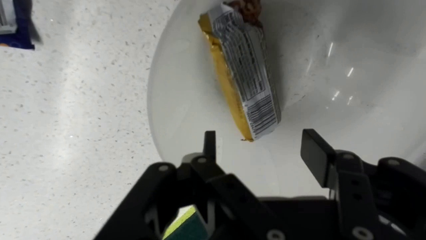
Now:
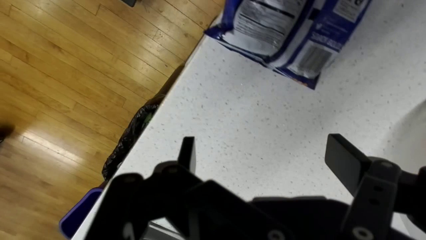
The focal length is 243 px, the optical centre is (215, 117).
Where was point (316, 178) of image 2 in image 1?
[145, 158]
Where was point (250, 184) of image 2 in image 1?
[75, 189]
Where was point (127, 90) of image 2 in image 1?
hidden
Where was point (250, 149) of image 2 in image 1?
[36, 150]
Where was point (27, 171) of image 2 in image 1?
out of view
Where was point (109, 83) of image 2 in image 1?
hidden
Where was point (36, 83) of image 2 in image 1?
out of view
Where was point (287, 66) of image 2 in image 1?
out of view
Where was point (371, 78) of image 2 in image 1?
[106, 10]
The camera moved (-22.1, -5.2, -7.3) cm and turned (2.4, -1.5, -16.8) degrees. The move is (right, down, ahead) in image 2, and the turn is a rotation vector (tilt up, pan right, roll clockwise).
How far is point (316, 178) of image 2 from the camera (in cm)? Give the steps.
In image 1: (145, 158)
Lens distortion: small
Corrected for the turn = (145, 158) rotated by (-2.4, 1.5, 16.8) degrees = (141, 147)
Disparity in x = 141 - 316 = -175 px
Pixels from centre = 141 - 215 = -74 px
Depth = (focal length * move right - pixels from centre * move ahead) / disparity = (243 * (-22.1) - (-74) * (-7.3)) / (-175) = (-5370.3 - 540.2) / (-175) = -5910.5 / (-175) = 33.8 cm
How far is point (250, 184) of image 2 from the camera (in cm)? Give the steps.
In image 1: (75, 189)
Lens distortion: small
Corrected for the turn = (75, 189) rotated by (-2.4, 1.5, 16.8) degrees = (66, 156)
Disparity in x = 66 - 250 = -184 px
Pixels from centre = 66 - 215 = -149 px
Depth = (focal length * move right - pixels from centre * move ahead) / disparity = (243 * (-22.1) - (-149) * (-7.3)) / (-184) = (-5370.3 - 1087.7) / (-184) = -6458 / (-184) = 35.1 cm
